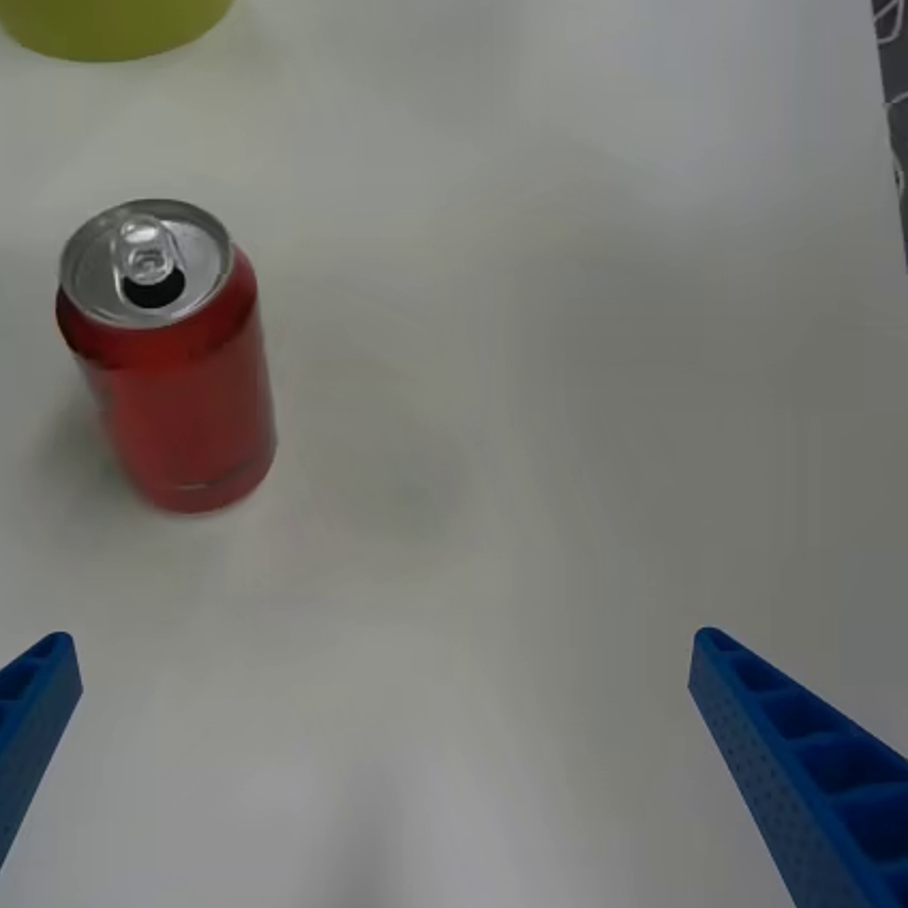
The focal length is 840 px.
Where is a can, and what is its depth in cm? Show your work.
Pixel: (168, 328)
Edges: (93, 391), (258, 315)
Span in pixels = √((258 - 93)² + (391 - 315)²) = 182 px
Real span ≈ 6.0 cm
Distance = focal length × real span / span in pixels = 840 × 6.0 / 182 = 27.7 cm
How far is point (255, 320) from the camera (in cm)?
28.6
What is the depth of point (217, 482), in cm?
33.6
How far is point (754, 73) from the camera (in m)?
0.55
